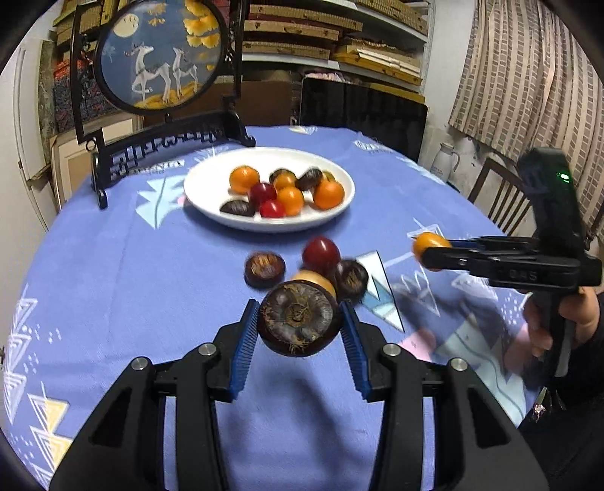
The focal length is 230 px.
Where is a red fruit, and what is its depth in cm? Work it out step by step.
Location: (271, 208)
Edge pixels: (259, 208), (284, 208)
Size in the image = 284 − 259 = 25 px
Real size ≈ 3.1 cm
Distance from the camera = focal length × real size ÷ size in the image = 230 × 3.1 ÷ 25 = 28.5 cm
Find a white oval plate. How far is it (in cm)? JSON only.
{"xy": [206, 183], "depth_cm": 33.7}
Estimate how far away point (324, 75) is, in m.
1.107
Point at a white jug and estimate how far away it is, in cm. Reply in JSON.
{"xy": [441, 167], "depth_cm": 126.2}
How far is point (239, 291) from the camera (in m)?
0.217
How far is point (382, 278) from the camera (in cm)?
25.1
